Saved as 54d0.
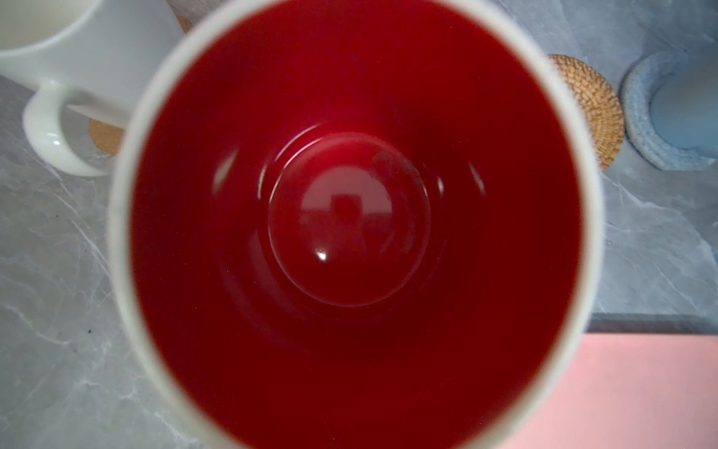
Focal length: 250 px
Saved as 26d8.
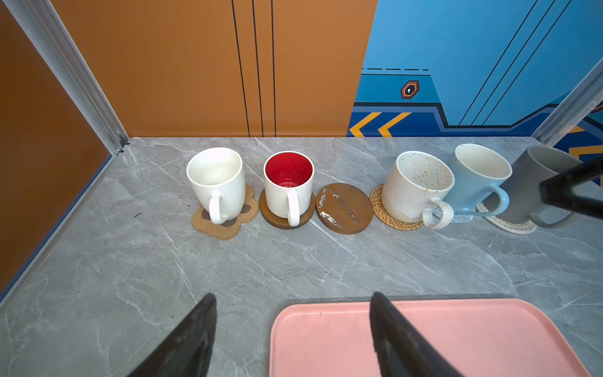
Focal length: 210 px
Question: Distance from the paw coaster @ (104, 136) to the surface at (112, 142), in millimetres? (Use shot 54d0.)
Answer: 9 millimeters

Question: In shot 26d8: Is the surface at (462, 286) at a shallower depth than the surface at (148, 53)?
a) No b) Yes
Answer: b

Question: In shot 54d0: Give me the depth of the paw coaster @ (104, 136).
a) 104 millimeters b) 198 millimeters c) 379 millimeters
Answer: b

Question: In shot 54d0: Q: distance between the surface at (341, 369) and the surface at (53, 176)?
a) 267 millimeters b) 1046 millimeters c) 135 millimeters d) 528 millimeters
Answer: a

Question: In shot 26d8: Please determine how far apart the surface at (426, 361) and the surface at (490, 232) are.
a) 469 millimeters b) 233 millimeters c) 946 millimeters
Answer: a

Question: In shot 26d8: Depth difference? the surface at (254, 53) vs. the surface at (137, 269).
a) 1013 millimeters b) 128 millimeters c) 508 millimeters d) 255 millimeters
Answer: b

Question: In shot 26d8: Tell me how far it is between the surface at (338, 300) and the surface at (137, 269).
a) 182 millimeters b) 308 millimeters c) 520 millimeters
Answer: b

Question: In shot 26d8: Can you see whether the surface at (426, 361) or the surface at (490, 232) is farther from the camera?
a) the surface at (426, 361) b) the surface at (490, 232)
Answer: b

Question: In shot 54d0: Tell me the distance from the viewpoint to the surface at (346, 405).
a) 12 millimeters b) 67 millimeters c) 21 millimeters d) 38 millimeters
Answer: b

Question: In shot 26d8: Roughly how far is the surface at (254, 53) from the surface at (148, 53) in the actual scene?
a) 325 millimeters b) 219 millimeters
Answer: b

